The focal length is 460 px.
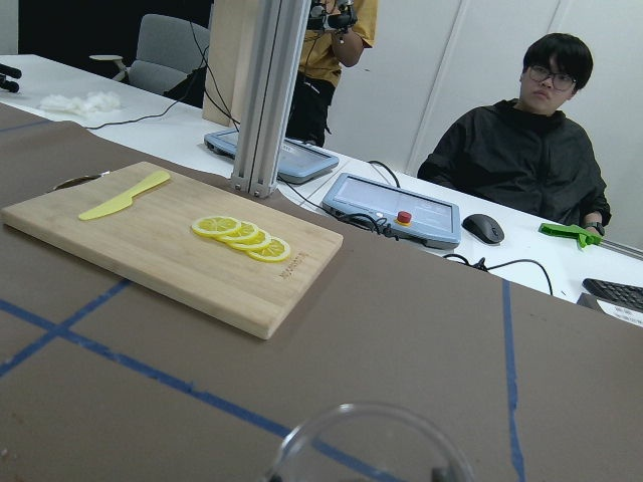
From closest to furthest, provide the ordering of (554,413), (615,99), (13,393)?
(13,393)
(554,413)
(615,99)

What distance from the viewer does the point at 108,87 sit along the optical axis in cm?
144.5

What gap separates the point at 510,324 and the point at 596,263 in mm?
654

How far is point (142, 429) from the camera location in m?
0.332

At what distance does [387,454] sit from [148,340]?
0.223 metres

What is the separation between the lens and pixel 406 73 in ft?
7.841

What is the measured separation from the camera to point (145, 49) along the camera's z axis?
2439 mm

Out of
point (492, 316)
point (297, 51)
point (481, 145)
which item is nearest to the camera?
point (492, 316)

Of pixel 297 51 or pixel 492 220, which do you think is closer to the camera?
pixel 297 51

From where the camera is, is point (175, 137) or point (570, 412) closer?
point (570, 412)

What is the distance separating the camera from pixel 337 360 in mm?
441

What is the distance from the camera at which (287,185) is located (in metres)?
1.073

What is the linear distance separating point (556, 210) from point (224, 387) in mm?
1340

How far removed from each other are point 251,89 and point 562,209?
1.166 meters

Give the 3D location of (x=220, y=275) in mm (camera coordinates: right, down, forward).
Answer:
(-107, 38, 488)

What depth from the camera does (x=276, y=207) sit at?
2.248 ft

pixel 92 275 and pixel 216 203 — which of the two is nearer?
pixel 92 275

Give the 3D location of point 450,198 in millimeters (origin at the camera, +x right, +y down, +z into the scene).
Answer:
(344, -111, 1250)

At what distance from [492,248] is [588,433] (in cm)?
62.5

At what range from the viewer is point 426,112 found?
244.3 centimetres

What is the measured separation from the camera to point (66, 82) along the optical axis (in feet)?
4.577

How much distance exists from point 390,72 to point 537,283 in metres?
1.769

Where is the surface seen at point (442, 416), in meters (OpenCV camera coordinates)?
(0.106, 0.156, 0.410)
